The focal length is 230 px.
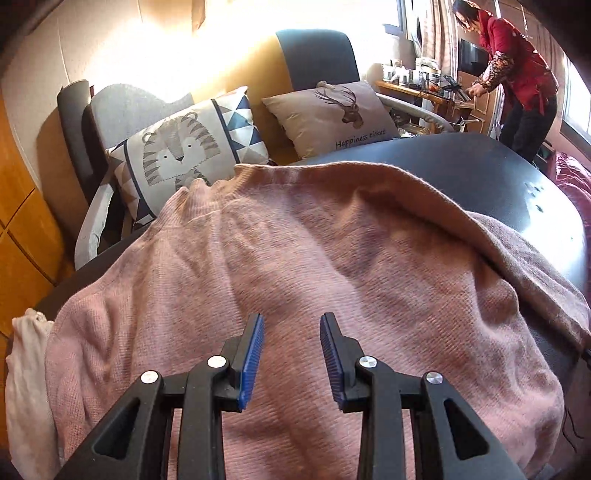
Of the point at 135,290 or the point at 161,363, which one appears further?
the point at 135,290

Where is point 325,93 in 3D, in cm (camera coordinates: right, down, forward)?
(11.9, -57.3, 66.4)

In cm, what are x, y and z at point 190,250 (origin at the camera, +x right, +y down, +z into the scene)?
(-10.6, -0.3, 22.2)

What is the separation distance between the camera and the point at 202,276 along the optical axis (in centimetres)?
19.7

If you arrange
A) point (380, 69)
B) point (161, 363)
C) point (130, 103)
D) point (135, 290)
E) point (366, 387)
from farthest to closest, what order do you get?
point (380, 69) > point (130, 103) > point (135, 290) > point (161, 363) > point (366, 387)

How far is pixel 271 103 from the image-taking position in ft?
2.150

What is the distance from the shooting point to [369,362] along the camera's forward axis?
2.78 inches

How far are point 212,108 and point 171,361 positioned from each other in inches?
26.91

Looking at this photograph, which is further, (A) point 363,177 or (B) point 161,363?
(A) point 363,177

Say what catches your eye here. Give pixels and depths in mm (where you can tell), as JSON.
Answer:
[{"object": "pink knitted sweater", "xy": [296, 266], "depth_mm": 185}, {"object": "deer cushion", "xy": [329, 115], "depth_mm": 665}, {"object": "tiger cushion", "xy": [185, 148], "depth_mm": 565}, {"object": "dark worktop", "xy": [499, 177]}]

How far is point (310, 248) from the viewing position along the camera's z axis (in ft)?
0.667

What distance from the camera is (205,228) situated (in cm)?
23.9

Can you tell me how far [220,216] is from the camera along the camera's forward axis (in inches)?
9.78

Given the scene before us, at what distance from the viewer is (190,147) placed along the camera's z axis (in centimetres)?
57.0

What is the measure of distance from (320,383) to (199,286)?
131mm

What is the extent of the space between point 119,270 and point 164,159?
478mm

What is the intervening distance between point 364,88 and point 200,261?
912mm

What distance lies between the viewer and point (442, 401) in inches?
1.84
